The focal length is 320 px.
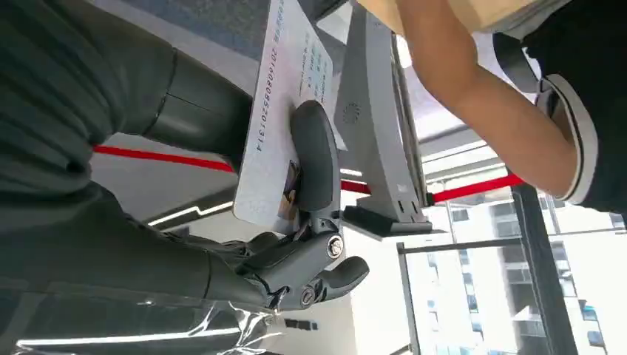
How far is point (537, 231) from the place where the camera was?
2.736m

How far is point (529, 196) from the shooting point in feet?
9.294

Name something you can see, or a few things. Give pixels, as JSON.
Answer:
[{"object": "card", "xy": [285, 111]}]

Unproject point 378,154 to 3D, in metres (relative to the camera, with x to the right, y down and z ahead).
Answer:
(0.249, -0.097, 1.233)

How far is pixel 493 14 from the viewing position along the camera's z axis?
1.546 feet

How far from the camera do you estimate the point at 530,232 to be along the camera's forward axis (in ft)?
9.038

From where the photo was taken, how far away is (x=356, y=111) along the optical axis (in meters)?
1.330

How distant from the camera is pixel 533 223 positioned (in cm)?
276.4

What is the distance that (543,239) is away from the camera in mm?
2709

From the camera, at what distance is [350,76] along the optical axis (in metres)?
1.378

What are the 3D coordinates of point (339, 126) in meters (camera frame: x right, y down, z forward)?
(0.110, -0.233, 1.384)
